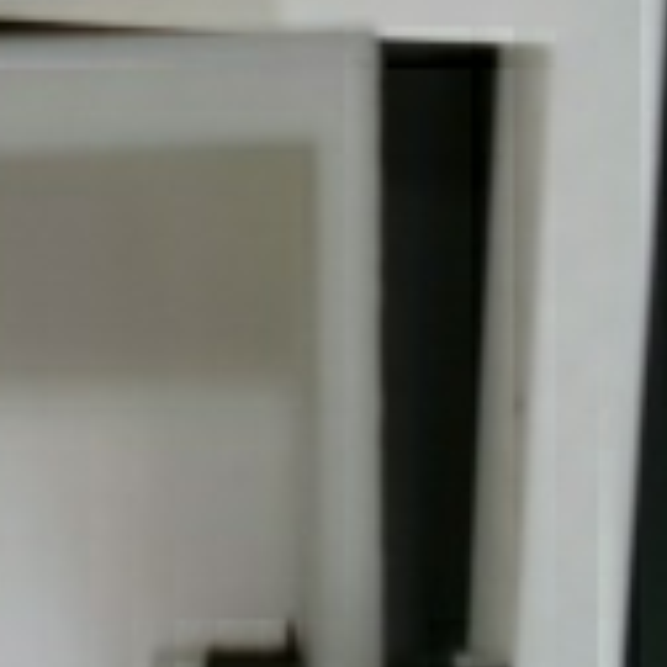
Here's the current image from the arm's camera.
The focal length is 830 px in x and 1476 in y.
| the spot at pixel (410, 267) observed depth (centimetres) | 18.2 |
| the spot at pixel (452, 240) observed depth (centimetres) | 18.3 |
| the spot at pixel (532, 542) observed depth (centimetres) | 16.1 |
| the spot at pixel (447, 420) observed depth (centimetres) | 18.7 |
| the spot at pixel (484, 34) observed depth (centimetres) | 14.9 |
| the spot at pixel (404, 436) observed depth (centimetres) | 18.6 |
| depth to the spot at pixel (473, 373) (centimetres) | 18.6 |
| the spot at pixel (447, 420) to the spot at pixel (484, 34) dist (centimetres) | 5.5 |
